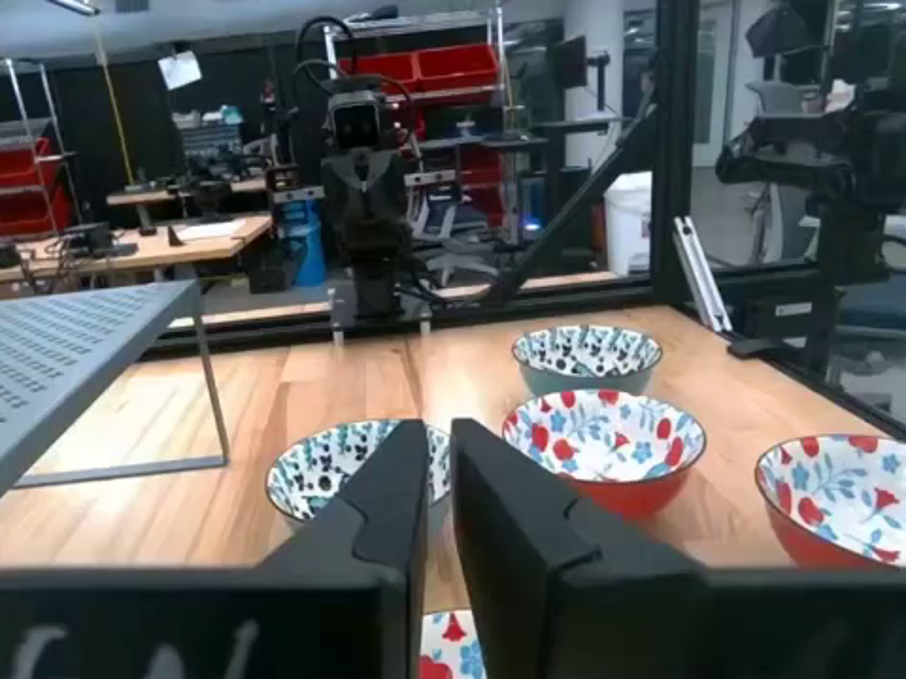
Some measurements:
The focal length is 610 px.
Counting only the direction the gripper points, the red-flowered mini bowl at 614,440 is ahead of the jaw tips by 28.1 cm.
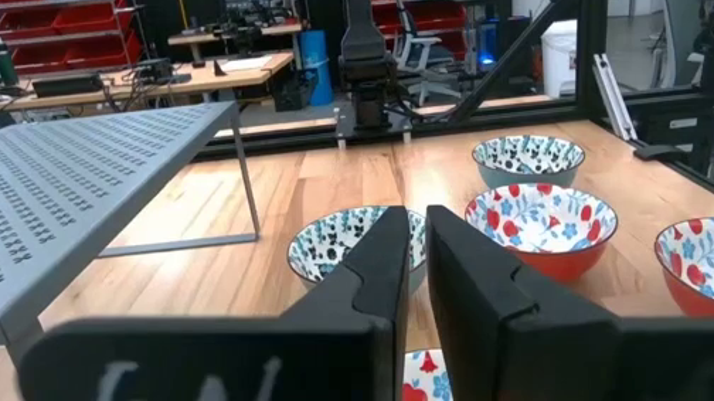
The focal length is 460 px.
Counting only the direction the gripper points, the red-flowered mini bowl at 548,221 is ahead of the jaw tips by 28.1 cm.
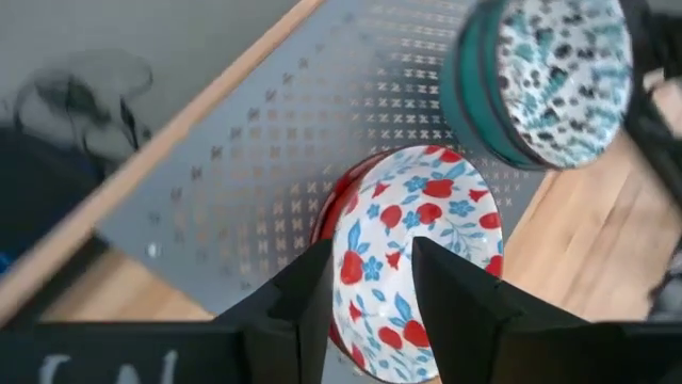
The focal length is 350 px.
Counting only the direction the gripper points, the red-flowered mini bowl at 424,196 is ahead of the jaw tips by 10.3 cm.
